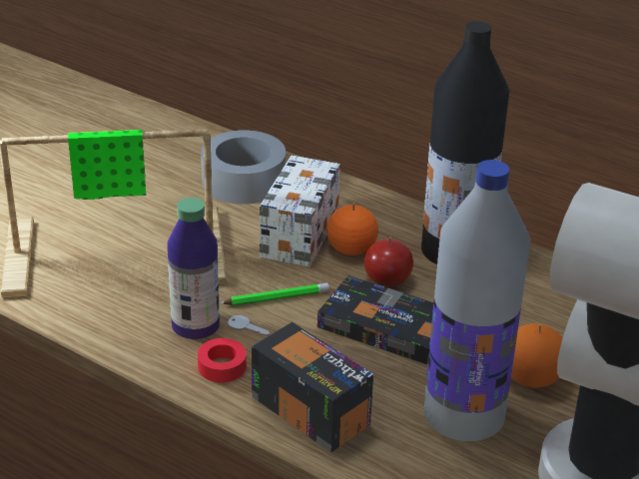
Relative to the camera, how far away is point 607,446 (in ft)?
4.01

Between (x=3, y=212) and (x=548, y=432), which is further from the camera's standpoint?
(x=3, y=212)

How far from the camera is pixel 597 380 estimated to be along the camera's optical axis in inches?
46.31

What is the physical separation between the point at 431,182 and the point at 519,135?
6.039ft

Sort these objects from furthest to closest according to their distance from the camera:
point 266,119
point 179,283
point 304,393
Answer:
point 266,119
point 179,283
point 304,393

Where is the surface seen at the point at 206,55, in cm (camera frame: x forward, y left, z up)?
(367.6, 32.8, 53.3)

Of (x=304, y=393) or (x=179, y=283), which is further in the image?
(x=179, y=283)

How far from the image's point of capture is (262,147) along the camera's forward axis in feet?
5.76

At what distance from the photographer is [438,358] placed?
130.2 cm

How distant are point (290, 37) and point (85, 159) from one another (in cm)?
233.8

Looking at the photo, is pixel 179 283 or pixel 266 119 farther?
pixel 266 119

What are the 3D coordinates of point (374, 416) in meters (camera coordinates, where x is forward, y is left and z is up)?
(1.369, -0.060, -0.191)

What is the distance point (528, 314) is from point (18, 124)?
0.82 metres

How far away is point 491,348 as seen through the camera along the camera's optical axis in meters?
1.27

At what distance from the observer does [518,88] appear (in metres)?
3.55

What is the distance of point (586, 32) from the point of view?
386.0 centimetres

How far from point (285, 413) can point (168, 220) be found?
0.41m

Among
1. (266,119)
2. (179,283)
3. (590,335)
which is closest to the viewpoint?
(590,335)

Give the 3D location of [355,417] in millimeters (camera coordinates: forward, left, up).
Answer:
(1328, -38, -186)

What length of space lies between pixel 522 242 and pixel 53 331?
573 mm

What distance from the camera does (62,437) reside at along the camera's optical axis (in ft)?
7.78

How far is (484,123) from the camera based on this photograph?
147.7cm

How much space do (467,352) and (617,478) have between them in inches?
7.46
